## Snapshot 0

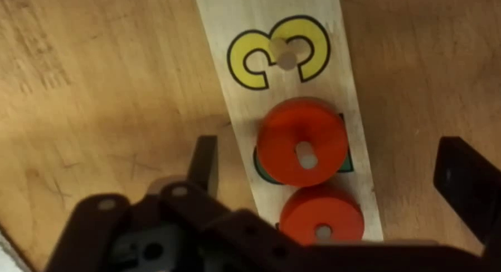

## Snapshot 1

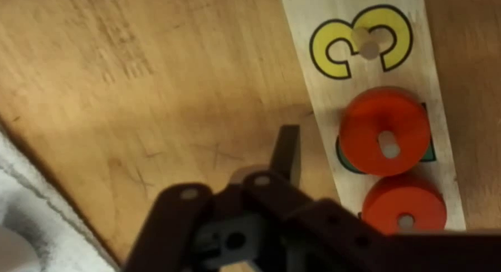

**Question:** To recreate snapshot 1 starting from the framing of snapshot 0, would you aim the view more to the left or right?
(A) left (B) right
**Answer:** A

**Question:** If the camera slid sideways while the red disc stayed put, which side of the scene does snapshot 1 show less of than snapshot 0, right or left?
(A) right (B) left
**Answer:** A

